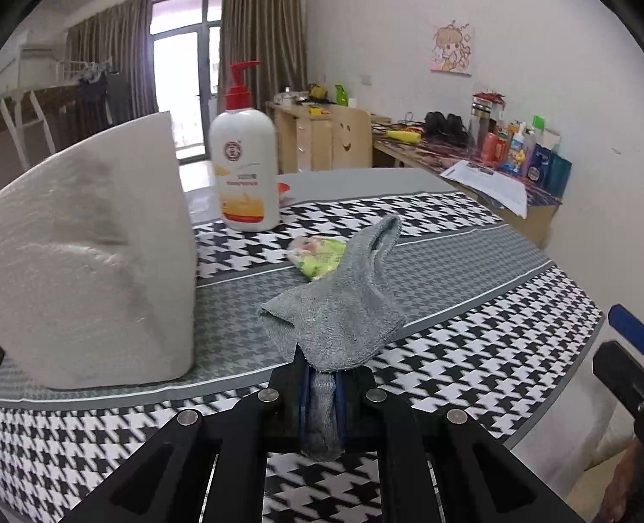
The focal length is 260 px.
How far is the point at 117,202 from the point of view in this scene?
0.087m

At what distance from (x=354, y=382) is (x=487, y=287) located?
0.232m

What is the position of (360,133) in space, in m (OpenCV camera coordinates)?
(0.131, -0.441, 0.826)

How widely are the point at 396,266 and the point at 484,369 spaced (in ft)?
0.449

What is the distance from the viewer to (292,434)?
0.063 meters

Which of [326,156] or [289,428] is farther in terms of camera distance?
[326,156]

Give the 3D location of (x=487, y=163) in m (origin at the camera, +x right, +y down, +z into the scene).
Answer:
(0.578, -0.354, 0.748)

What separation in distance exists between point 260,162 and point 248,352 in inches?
7.34

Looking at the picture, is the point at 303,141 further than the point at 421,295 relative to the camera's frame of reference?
Yes

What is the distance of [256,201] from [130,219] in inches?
7.31

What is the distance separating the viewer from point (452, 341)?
0.621ft

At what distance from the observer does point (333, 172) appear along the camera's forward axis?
1.583ft

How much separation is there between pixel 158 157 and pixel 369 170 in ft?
1.421

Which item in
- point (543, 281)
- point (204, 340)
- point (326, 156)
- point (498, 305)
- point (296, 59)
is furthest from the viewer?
point (296, 59)

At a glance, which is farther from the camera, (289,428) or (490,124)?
(490,124)

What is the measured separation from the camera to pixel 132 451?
0.338 ft

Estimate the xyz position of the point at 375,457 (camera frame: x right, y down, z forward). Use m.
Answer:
(0.032, 0.114, 0.121)

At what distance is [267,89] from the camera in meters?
2.830

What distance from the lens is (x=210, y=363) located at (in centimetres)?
16.8

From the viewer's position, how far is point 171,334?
5.36 inches

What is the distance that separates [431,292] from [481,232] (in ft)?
0.585

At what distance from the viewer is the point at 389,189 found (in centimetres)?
43.3

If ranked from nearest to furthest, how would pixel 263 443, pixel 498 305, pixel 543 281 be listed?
pixel 263 443 → pixel 498 305 → pixel 543 281
